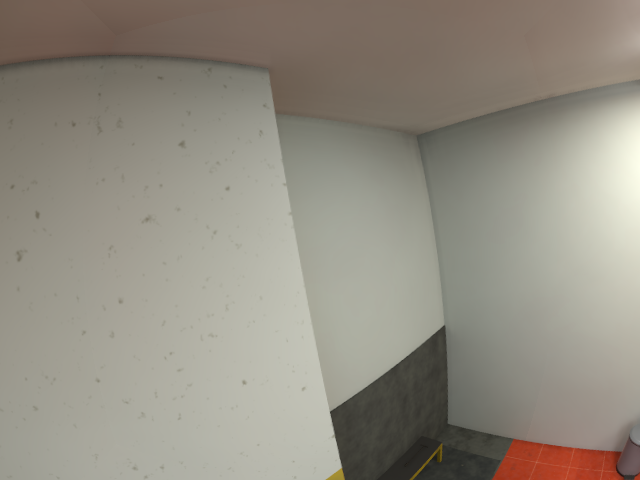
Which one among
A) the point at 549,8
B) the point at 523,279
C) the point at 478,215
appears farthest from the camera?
the point at 478,215

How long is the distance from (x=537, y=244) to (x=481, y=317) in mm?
733

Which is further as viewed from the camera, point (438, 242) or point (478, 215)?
point (438, 242)

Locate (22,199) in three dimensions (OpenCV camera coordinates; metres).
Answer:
(-0.698, -0.095, 0.459)

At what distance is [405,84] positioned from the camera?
1249 millimetres

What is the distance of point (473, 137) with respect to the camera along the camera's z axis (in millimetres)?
1918

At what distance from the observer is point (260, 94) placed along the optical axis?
92.0 cm

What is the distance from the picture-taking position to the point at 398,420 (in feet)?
6.146

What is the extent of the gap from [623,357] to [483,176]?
5.622 feet

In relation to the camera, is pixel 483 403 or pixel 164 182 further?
pixel 483 403

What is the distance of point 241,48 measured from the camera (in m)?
0.782

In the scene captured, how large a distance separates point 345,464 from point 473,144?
233.7cm

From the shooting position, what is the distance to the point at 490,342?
204.3 cm

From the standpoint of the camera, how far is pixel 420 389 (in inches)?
81.42

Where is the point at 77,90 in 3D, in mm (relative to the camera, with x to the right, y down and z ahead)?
(-635, -391, 542)

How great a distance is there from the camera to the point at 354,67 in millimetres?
1039

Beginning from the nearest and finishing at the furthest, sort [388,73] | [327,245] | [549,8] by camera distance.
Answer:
[549,8], [388,73], [327,245]

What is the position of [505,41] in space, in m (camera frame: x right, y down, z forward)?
(0.711, -0.761, 0.828)

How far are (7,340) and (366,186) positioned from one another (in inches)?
71.34

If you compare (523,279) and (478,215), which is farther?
(478,215)

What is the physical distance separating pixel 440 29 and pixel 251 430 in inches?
56.76

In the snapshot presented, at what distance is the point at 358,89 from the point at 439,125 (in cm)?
106.5

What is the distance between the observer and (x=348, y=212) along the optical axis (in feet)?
5.509
